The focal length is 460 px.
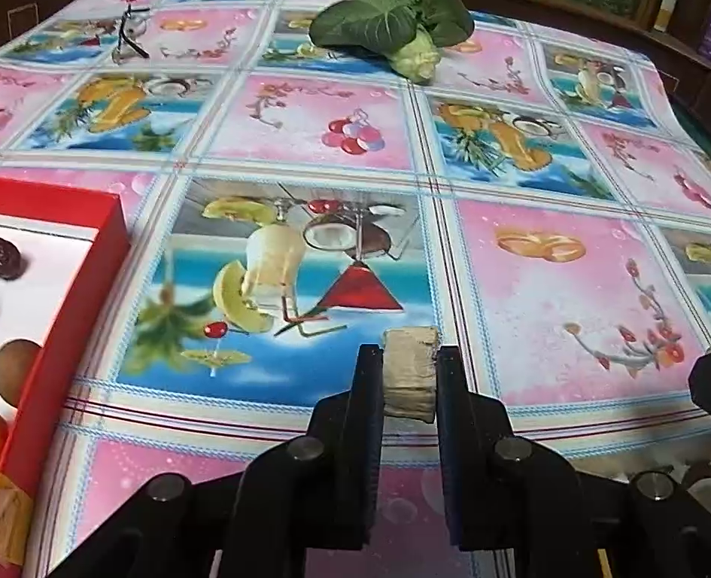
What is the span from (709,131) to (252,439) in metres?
0.534

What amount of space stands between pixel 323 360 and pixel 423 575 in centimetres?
8.1

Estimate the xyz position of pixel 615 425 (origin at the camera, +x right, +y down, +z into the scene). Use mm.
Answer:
(97, 55, 152)

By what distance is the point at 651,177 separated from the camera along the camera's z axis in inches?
11.58

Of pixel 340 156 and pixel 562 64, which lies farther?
pixel 562 64

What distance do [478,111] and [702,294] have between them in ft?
0.691

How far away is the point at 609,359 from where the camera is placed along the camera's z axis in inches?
6.85

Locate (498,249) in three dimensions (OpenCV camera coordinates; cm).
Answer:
(6.8, -1.8, 21.3)

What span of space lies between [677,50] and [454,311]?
1306 millimetres

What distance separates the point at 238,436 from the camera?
0.140 meters

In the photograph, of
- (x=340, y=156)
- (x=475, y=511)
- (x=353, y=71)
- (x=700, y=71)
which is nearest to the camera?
(x=475, y=511)

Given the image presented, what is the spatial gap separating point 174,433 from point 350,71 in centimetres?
30.9

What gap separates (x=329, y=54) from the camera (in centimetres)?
36.8

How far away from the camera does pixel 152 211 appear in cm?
20.4

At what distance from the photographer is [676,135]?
370mm

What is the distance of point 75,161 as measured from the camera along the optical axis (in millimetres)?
225

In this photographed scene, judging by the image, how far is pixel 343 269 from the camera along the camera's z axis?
19.4 cm

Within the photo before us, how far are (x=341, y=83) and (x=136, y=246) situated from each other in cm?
21.2

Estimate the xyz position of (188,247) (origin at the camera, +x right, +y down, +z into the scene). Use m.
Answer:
(-0.073, -0.017, 0.193)

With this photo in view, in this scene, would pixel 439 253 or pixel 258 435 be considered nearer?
pixel 258 435

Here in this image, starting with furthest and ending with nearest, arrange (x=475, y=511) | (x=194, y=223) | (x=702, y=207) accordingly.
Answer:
(x=702, y=207), (x=194, y=223), (x=475, y=511)

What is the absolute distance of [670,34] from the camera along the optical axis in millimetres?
1058
